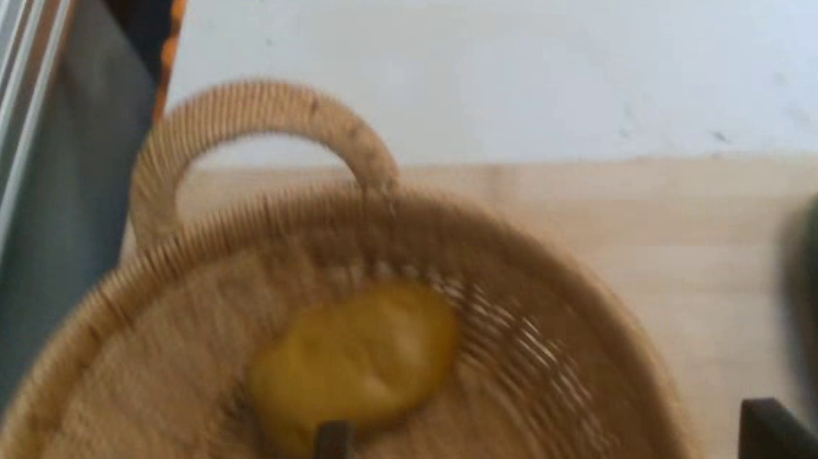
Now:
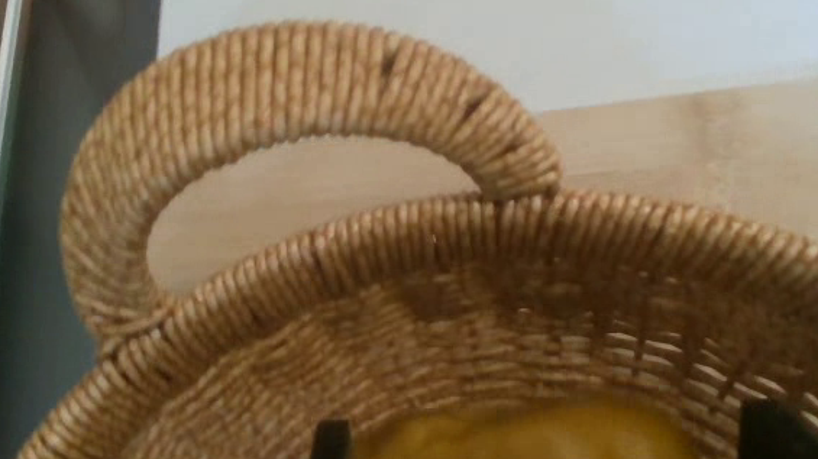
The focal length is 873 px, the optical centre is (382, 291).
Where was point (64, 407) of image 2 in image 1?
[114, 275]
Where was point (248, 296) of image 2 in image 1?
[225, 226]
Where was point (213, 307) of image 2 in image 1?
[206, 230]
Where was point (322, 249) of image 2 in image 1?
[270, 204]
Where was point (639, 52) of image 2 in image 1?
[466, 140]
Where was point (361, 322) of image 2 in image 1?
[285, 260]
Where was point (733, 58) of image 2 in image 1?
[518, 149]
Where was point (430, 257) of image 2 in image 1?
[328, 219]
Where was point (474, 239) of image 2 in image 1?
[351, 210]
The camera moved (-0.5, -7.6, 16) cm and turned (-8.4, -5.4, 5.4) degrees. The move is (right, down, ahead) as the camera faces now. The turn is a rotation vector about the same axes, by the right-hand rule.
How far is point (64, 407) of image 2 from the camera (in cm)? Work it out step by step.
In image 1: (114, 275)
Lens distortion: small
With the camera's turn undone = (114, 275) rotated by (8.4, 5.4, -5.4) degrees = (193, 169)
Shift in y = 169 − 407 = -238 px
Pixels from centre = 169 − 291 = -122 px
Depth = (focal length × move down − pixels from centre × move ahead) ÷ shift = (873 × (-7.6) − (-122) × 16) ÷ (-238) = (-6634.8 − (-1952)) ÷ (-238) = -4682.8 ÷ (-238) = 19.7 cm
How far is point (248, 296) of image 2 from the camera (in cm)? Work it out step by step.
In image 1: (225, 226)
Lens distortion: small
With the camera's turn undone = (225, 226) rotated by (8.4, 5.4, -5.4) degrees = (295, 108)
Shift in y = 108 − 296 = -188 px
Pixels from centre = 108 − 291 = -183 px
Depth = (focal length × move down − pixels from centre × move ahead) ÷ shift = (873 × (-7.6) − (-183) × 16) ÷ (-188) = (-6634.8 − (-2928)) ÷ (-188) = -3706.8 ÷ (-188) = 19.7 cm
